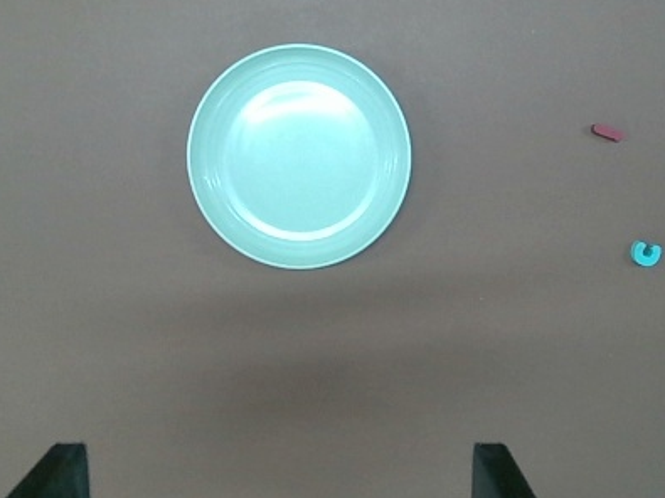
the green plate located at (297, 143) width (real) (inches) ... 7.7
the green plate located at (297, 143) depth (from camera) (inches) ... 23.3
